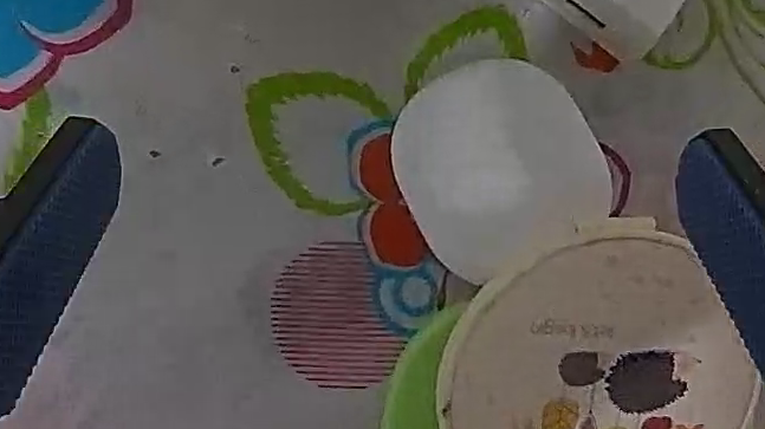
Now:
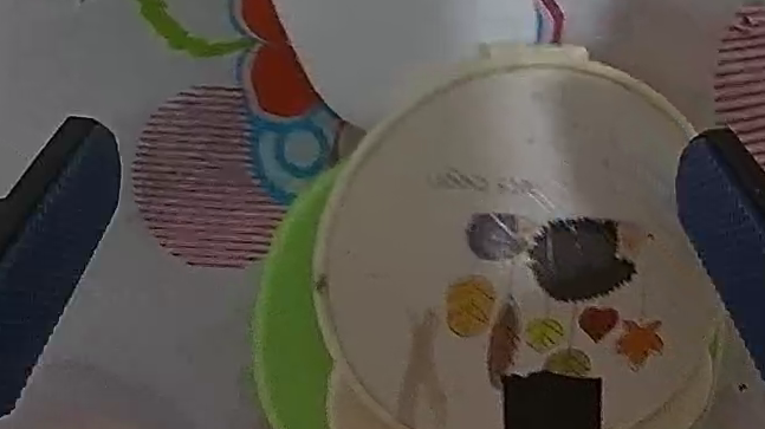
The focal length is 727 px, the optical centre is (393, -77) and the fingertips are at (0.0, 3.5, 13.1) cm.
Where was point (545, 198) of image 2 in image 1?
[619, 338]
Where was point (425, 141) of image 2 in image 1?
[528, 299]
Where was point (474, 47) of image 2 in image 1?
[565, 223]
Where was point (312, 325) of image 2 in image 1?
out of view
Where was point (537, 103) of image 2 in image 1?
[615, 267]
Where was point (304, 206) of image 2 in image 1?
[421, 341]
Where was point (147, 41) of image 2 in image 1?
[275, 201]
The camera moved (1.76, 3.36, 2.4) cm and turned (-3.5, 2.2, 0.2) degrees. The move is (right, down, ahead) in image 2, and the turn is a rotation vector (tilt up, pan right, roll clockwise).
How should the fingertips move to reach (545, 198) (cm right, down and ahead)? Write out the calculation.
Match in image 1: (619, 338)
Lens distortion: too large to triangulate
Depth ≈ 11.3 cm
Right of the camera ≈ 2.5 cm
Down from the camera ≈ 4.6 cm
From the fingertips = (right, down, depth) - fingertips = (2.5, 4.6, 11.3) - (0.0, 3.5, 13.1) = (2.5, 1.1, -1.8) cm
If I closed now, would that point be between the fingertips? maybe
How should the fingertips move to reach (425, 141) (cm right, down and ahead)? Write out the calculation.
Match in image 1: (528, 299)
Lens distortion: too large to triangulate
Depth ≈ 11.5 cm
Right of the camera ≈ 0.5 cm
Down from the camera ≈ 3.6 cm
From the fingertips = (right, down, depth) - fingertips = (0.5, 3.6, 11.5) - (0.0, 3.5, 13.1) = (0.5, 0.1, -1.6) cm
If I closed now, would that point be between the fingertips? yes
